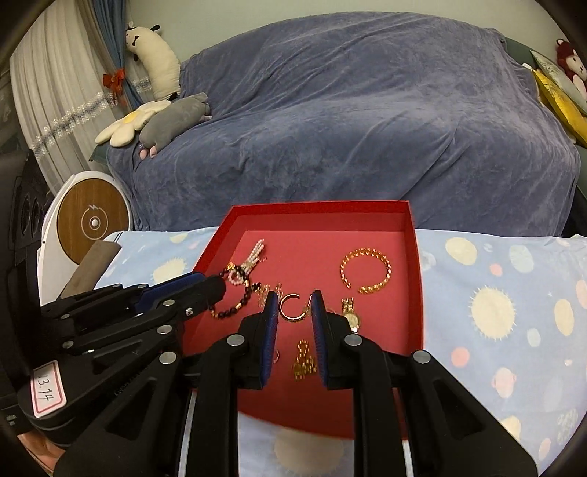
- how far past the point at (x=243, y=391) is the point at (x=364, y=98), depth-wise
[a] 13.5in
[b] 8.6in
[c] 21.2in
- c
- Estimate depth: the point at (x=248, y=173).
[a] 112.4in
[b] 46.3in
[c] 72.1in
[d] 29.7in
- d
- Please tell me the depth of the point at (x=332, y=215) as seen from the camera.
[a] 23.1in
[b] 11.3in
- b
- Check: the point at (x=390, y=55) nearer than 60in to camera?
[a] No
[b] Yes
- b
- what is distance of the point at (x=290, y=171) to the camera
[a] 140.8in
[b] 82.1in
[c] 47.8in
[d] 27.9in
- d
